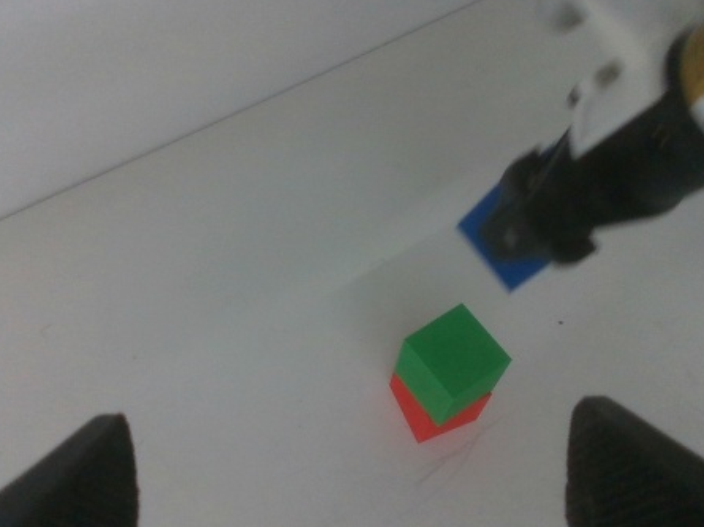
Question: Please report the left/right offset of the green cube from the gripper. Tell me briefly.
Answer: I'd say 71 millimetres right.

Question: How far is the green cube beyond where the jaws currently end, along the gripper axis? Tell me briefly.
Answer: 302 millimetres along the approach axis.

